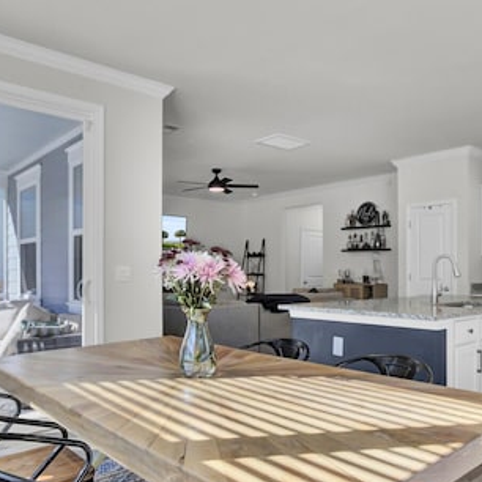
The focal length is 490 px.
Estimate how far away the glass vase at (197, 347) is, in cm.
168.5
